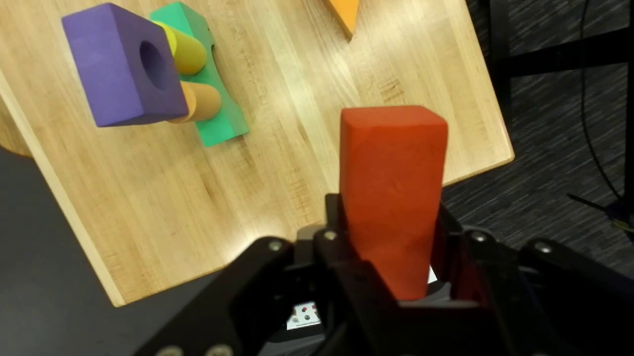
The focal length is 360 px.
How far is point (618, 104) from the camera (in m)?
1.317
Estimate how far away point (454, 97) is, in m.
0.454
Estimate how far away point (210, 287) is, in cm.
9.7
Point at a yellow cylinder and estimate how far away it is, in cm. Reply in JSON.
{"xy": [187, 52], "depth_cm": 33.9}
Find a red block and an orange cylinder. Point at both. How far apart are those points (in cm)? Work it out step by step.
Red block: at (393, 188), depth ≈ 13.6 cm
Orange cylinder: at (200, 102), depth ≈ 33.2 cm
Gap in the image plane ≈ 15.4 cm
Depth gap = 33.2 - 13.6 = 19.6 cm
Straight-line distance = √(gap in the image plane² + depth gap²) = √(15.4² + 19.6²) = 24.9 cm
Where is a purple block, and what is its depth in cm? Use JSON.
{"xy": [106, 68], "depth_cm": 24.3}
